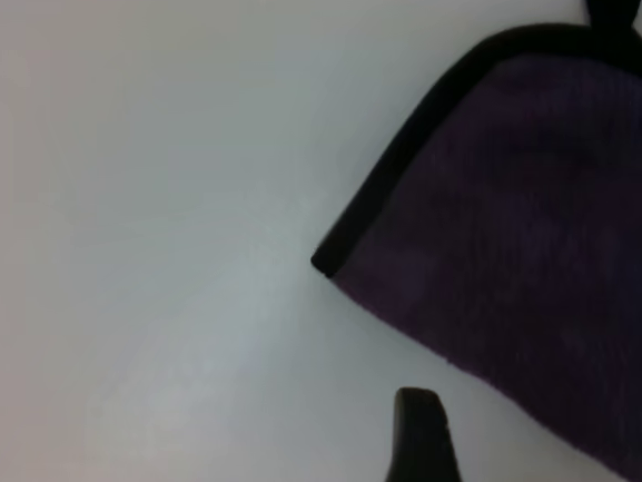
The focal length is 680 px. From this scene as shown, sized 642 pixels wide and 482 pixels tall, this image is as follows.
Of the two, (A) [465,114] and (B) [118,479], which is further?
(B) [118,479]

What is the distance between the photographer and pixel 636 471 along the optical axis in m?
0.225

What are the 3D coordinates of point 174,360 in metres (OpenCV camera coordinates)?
(-0.051, 0.042, 0.236)

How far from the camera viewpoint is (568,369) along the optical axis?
0.726 feet

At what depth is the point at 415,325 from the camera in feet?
0.745

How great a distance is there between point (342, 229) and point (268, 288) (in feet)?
0.113

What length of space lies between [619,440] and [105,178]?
191 mm

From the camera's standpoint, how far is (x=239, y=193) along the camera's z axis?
0.756 ft

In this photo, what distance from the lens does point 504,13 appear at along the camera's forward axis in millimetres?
224

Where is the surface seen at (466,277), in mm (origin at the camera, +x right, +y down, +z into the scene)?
(47, 12, 220)

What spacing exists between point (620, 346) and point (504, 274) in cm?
4.3

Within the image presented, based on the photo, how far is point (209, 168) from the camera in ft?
0.755

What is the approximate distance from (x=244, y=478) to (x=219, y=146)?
0.383ft

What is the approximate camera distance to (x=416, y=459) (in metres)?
0.097

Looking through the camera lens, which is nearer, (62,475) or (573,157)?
(573,157)

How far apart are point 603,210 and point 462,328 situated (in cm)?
5.7

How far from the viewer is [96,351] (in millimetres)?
236

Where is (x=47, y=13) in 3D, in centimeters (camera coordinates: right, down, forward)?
(-9.1, -7.6, 22.7)

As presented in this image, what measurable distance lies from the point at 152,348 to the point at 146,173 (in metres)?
0.061

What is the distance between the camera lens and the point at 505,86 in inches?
8.47

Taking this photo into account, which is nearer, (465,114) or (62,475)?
(465,114)
